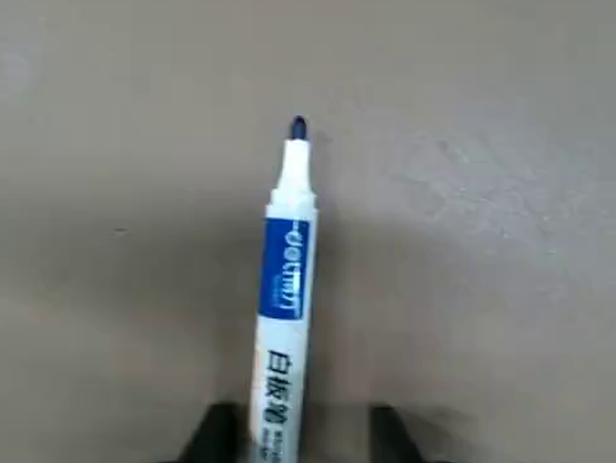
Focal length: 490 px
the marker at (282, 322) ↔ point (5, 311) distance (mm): 93
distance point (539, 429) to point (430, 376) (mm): 36
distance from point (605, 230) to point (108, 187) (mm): 152
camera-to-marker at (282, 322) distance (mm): 139
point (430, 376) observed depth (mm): 145
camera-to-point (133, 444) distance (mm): 156
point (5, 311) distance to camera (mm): 161
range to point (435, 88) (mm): 146
